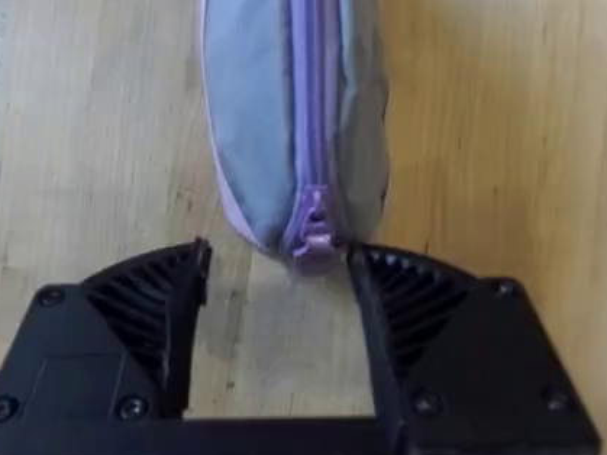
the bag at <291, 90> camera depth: 19.4 centimetres
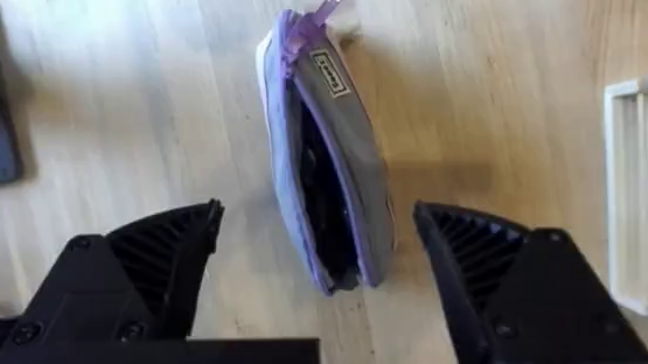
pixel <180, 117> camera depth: 38.7 centimetres
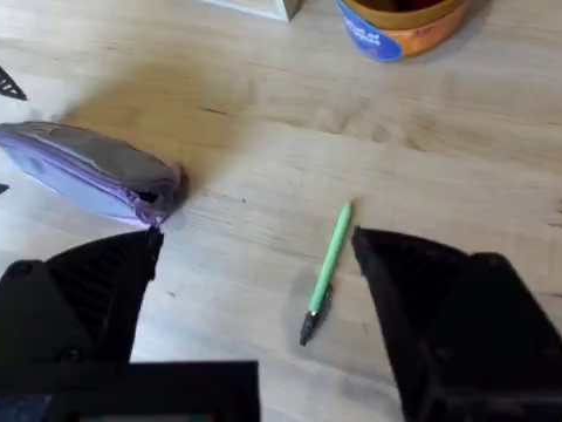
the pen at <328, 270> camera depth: 42.9 centimetres
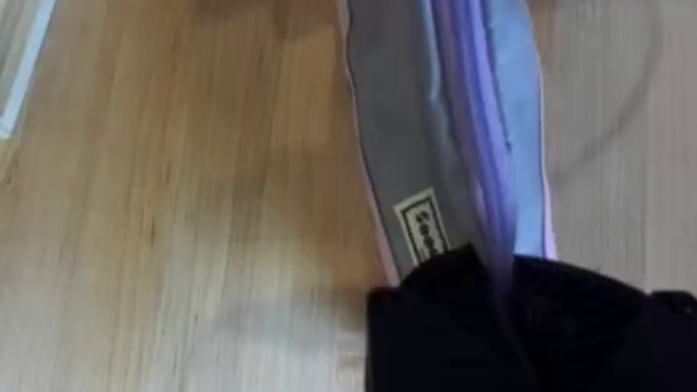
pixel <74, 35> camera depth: 33.0 centimetres
